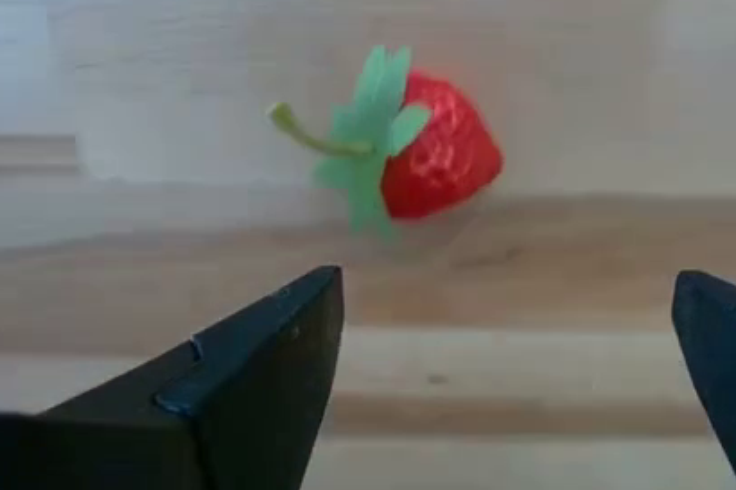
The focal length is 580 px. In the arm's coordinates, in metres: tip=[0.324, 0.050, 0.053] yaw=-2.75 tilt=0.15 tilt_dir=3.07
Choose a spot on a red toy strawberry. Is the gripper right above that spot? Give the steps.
Red toy strawberry: at (435, 158)
Going straight down, the gripper lands at: (469, 207)
Error right in the image ~ -0.012 m
Error up in the image ~ 0.024 m
Image right, in the arm's axes = (cos(yaw), sin(yaw)) = (cos(-2.75), sin(-2.75)) = (-0.924, -0.382)
Image up, in the arm's axes = (-sin(yaw), cos(yaw)) = (0.382, -0.924)
Move = error right * image right + error up * image up = -0.012 * (-0.924, -0.382) + 0.024 * (0.382, -0.924) = (0.020, -0.018) m
Target = tip + move = (0.324, 0.050) + (0.020, -0.018) = (0.344, 0.032) m
Length of the move = sqrt(0.020**2 + (-0.018)**2) = 0.027 m
Lined up (within 0.02 m)? 0.027 >= 0.02, so no
